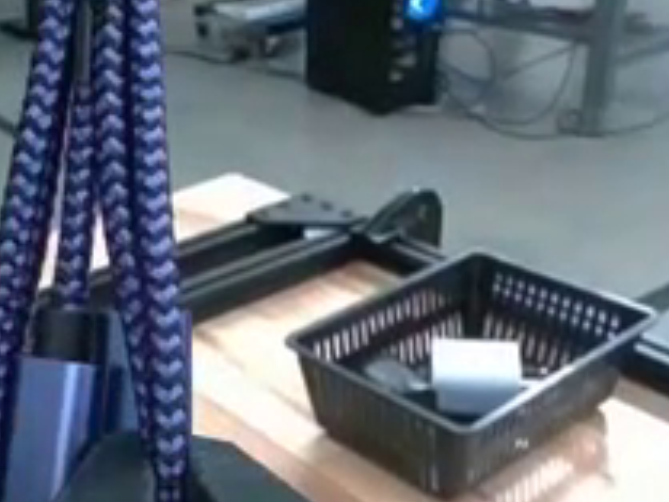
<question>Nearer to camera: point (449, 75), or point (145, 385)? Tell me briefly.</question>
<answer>Checking point (449, 75) against point (145, 385), the one with less depth is point (145, 385).</answer>
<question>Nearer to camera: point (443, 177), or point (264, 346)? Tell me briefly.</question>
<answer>Checking point (443, 177) against point (264, 346), the one with less depth is point (264, 346).</answer>
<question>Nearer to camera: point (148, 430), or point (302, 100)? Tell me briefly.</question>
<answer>Checking point (148, 430) against point (302, 100), the one with less depth is point (148, 430).</answer>
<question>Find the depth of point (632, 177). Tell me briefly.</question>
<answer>Point (632, 177) lies at roughly 3.13 metres from the camera.</answer>
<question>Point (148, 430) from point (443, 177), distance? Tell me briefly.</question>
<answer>Measured point to point, point (148, 430) and point (443, 177) are 3.03 metres apart.</answer>
